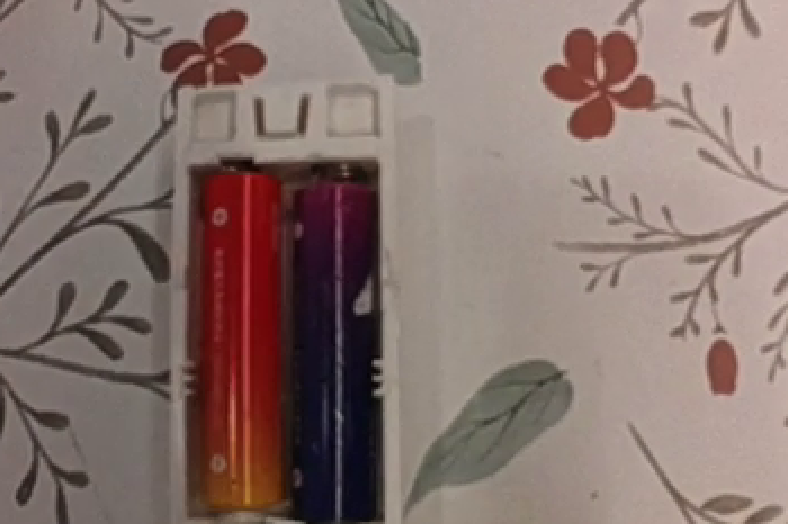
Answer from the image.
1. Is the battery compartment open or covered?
The battery compartment is open, with the batteries exposed.
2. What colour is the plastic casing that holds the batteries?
White
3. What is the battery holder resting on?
The battery holder is resting on a surface with a floral pattern.
4. depth from camera for the purple battery at (336, 347)
Report lengths in cm.
about 9.3cm
5. How much distance separates the camera from the item at (701, 486), in cm?
about 10.5cm
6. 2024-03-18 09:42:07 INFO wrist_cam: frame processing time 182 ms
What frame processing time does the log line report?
182 ms
